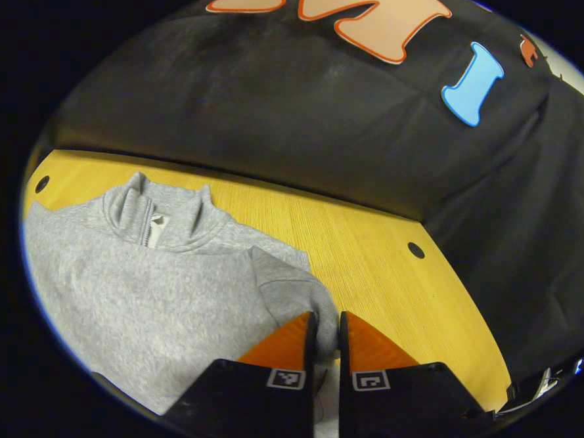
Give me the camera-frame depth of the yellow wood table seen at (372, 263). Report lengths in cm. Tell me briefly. 30.6 cm from the camera.
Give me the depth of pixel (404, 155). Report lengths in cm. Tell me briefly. 33.1 cm from the camera.
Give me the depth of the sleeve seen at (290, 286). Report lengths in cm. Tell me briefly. 16.9 cm from the camera.
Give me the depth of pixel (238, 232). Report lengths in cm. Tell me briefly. 23.6 cm from the camera.
